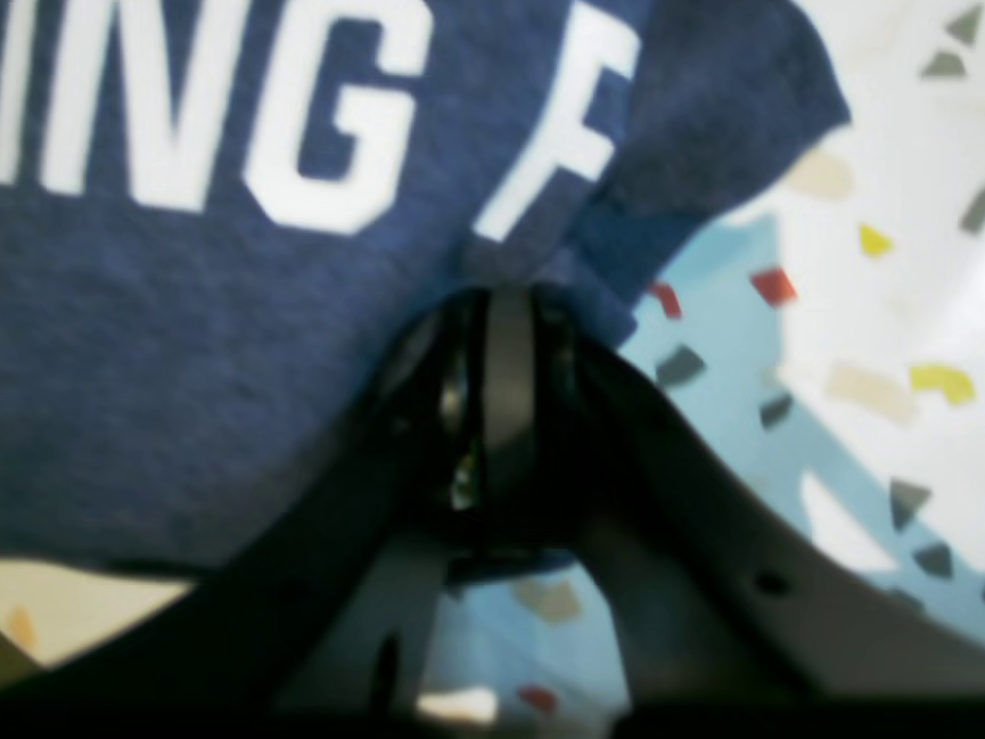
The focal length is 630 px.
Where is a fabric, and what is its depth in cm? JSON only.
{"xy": [173, 147], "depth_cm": 12.0}
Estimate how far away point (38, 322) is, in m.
0.12
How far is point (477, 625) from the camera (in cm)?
12.8
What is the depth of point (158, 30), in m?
0.12
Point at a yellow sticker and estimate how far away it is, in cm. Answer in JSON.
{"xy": [933, 377], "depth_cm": 12.8}
